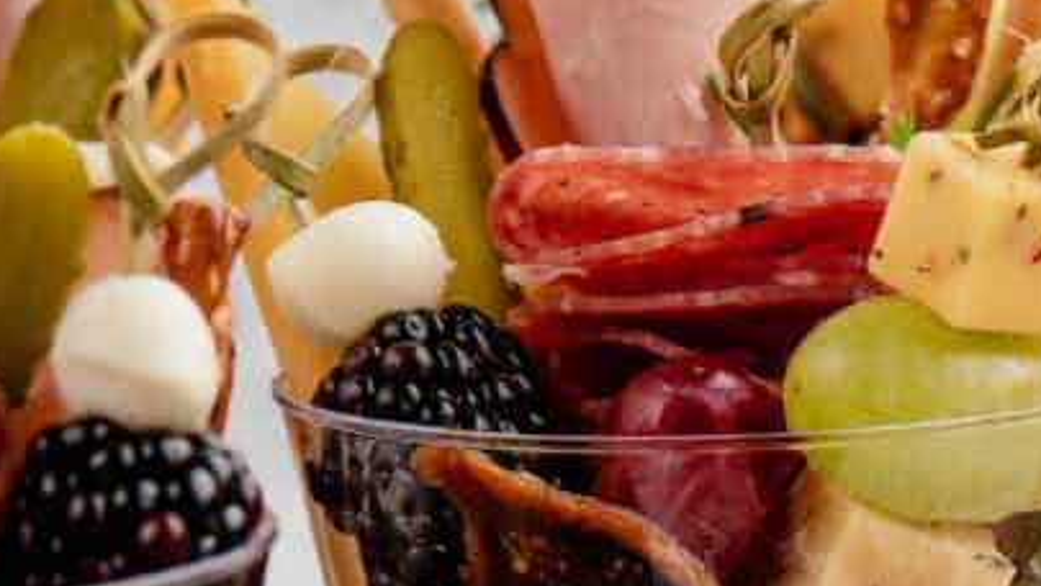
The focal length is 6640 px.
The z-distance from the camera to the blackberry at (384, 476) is 62.0 cm.
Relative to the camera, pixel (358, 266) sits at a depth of 61.7 cm.
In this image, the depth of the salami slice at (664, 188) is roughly 62.1 cm.
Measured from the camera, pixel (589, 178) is 62.1 cm away.
